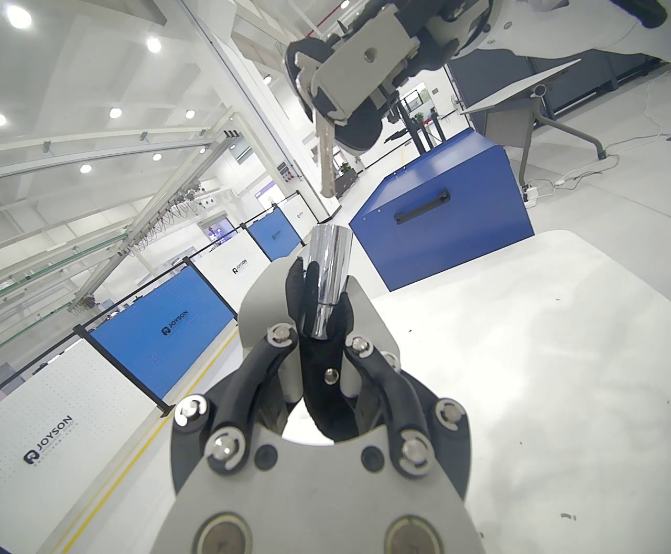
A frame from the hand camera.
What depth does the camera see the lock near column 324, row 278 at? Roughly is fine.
It's about 0.1 m away.

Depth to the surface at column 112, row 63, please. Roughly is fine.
That's 3.2 m.

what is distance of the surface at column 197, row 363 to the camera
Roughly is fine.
About 3.6 m.

